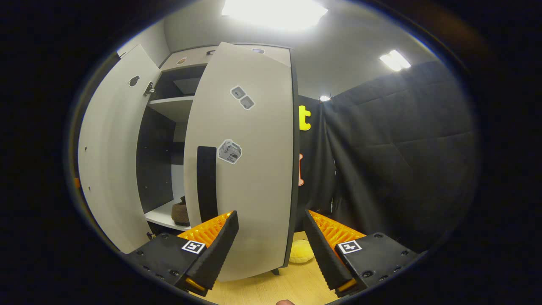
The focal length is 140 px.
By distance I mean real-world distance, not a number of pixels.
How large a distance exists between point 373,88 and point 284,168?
1.01m

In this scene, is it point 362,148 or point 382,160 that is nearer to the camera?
point 382,160

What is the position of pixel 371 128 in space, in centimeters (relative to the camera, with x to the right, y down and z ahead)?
(68.9, -21.5, 72.7)

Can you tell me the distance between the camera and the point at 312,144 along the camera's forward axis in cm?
116.7

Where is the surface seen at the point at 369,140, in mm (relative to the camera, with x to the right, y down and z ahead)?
(667, -115, 746)

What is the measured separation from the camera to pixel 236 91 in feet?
0.93

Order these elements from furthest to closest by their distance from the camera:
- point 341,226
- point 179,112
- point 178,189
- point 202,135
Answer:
point 178,189
point 179,112
point 202,135
point 341,226

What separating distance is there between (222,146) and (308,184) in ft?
3.28

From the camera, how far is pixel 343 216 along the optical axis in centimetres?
87.8

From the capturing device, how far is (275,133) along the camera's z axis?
320mm

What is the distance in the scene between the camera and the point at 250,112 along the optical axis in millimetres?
296

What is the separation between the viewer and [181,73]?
1.142ft

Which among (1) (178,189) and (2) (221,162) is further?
(1) (178,189)

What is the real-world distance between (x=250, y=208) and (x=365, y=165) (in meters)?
0.84

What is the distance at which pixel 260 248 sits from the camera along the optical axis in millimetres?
291

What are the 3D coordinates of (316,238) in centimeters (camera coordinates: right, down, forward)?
(3.8, 8.0, 9.0)

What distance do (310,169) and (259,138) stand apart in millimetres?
927

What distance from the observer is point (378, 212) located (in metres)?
0.60

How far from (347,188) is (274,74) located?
38.60 inches

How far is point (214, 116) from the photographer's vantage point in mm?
260

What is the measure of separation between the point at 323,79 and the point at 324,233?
1.55 m

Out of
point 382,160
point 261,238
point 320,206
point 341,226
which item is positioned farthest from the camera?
point 320,206

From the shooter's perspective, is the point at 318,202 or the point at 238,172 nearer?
the point at 238,172
